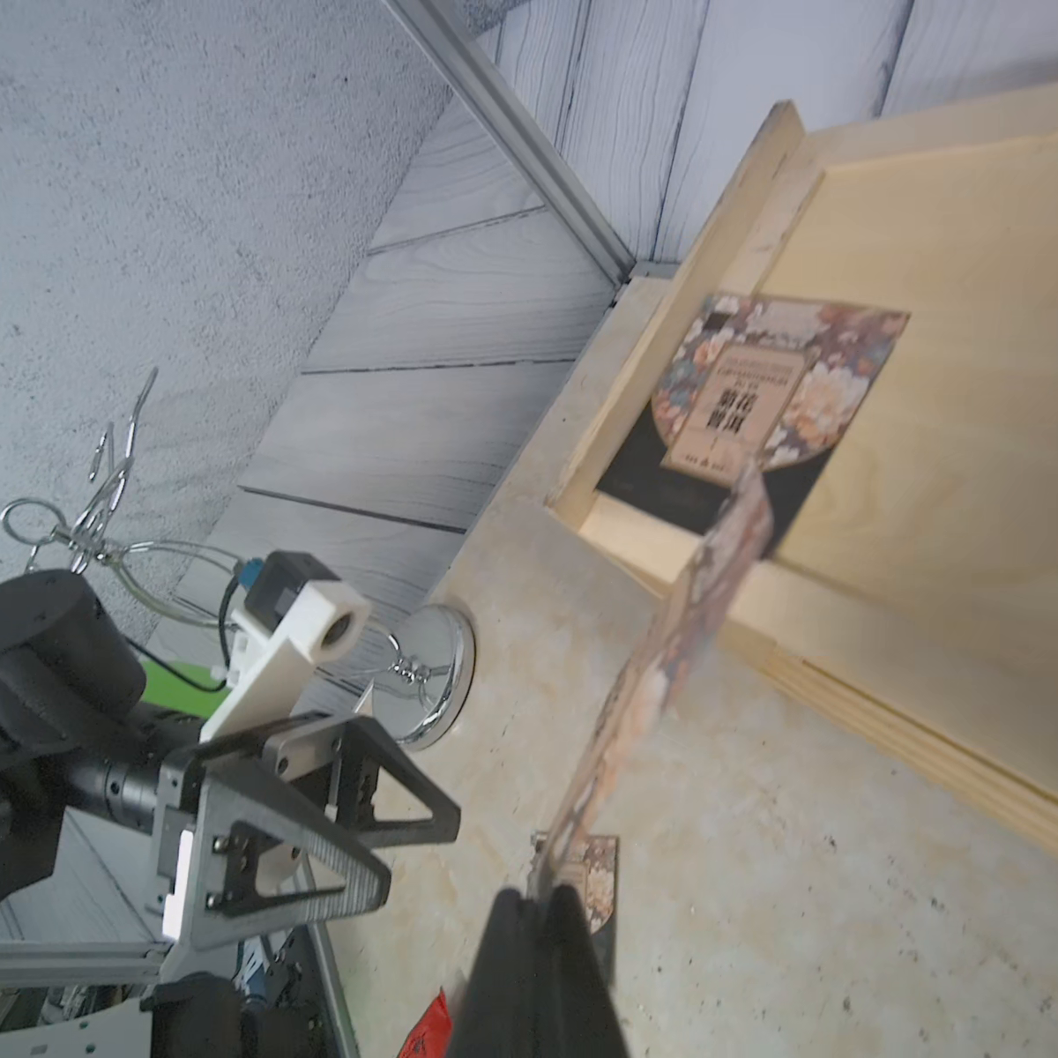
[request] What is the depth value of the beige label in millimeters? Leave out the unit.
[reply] 210
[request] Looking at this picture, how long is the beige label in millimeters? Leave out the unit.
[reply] 49
